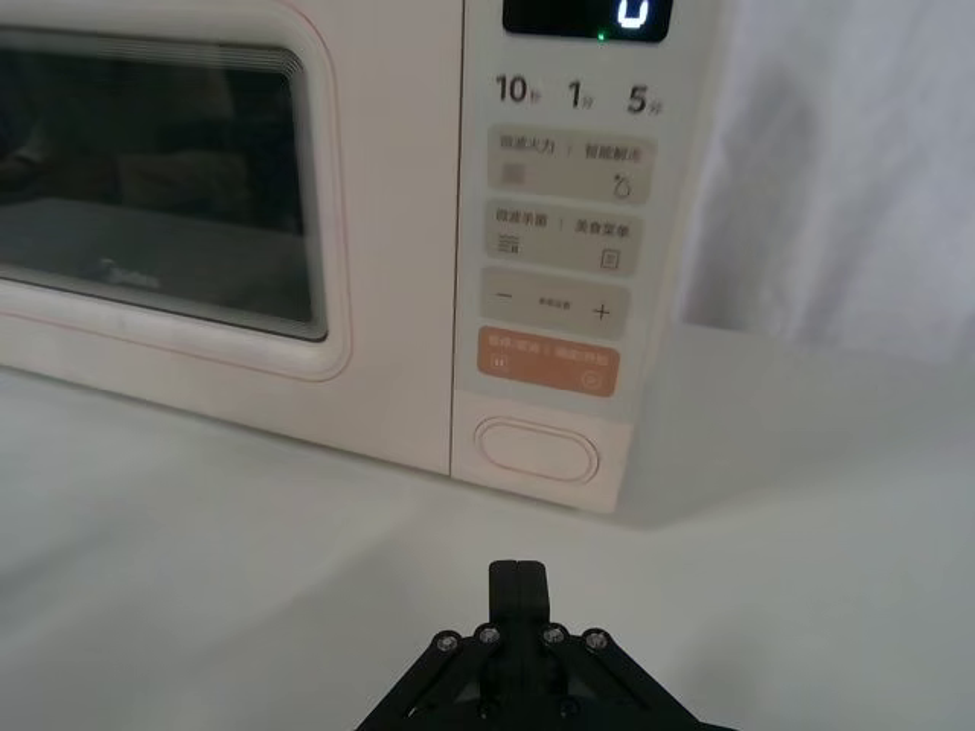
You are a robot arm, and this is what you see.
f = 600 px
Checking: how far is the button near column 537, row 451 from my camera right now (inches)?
Looks like 10.7 in.

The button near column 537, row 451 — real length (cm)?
Probably 5.7 cm.

